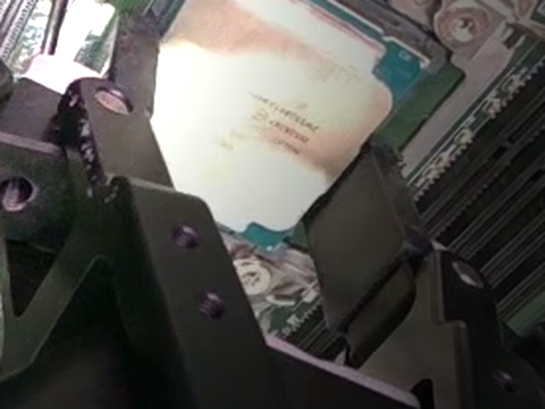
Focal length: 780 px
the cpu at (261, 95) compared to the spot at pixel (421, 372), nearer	the spot at pixel (421, 372)
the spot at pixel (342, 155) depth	0.154 metres
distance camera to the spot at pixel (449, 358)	0.099 metres
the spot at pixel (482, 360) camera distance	0.100 metres
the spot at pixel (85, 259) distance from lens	0.092 metres
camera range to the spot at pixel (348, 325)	0.131 metres
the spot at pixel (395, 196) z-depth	0.139 metres
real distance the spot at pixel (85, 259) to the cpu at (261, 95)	0.063 metres
